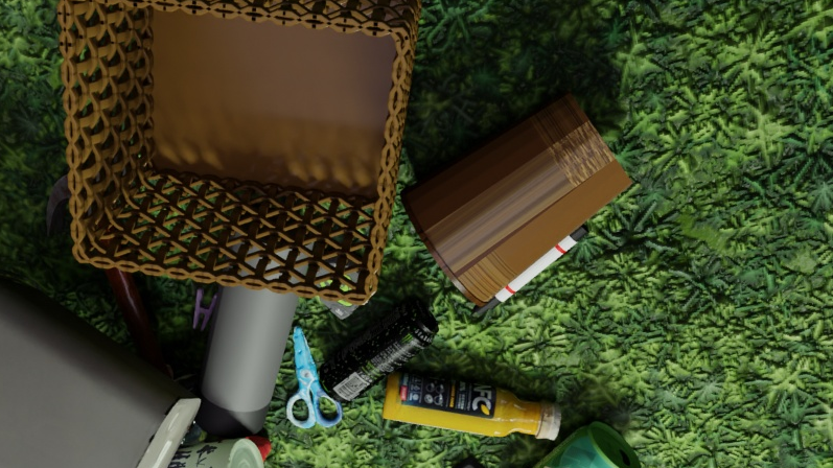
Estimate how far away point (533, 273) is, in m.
0.95
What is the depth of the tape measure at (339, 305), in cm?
98.3
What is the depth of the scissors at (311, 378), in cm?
106.9
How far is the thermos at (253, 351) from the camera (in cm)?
100.2
